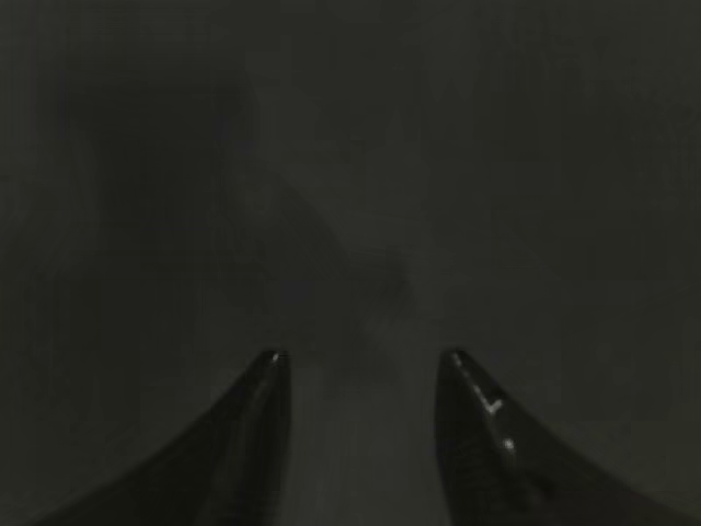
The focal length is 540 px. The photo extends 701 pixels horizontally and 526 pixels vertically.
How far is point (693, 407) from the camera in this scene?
221 mm

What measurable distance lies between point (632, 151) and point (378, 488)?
0.565ft

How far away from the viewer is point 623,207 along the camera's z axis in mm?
224

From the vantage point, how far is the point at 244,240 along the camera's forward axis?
0.716 ft

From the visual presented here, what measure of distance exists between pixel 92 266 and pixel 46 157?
0.156 ft

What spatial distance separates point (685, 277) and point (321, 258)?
0.149 metres

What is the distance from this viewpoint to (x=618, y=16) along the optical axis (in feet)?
0.757

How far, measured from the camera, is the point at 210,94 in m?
0.221

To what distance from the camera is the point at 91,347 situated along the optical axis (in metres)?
0.214

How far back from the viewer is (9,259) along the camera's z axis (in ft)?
0.705

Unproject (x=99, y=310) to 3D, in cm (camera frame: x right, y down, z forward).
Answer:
(-10.0, 2.6, 21.5)

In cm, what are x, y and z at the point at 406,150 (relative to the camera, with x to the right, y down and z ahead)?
(2.3, -3.9, 22.3)

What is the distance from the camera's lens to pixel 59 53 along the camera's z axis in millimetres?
219

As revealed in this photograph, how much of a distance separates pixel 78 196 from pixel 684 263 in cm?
24.7

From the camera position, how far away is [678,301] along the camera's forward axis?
0.223m

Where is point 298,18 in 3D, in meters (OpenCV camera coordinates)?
(-0.022, -0.094, 0.225)

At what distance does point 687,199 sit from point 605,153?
39 millimetres

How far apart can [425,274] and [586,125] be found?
9.2 centimetres
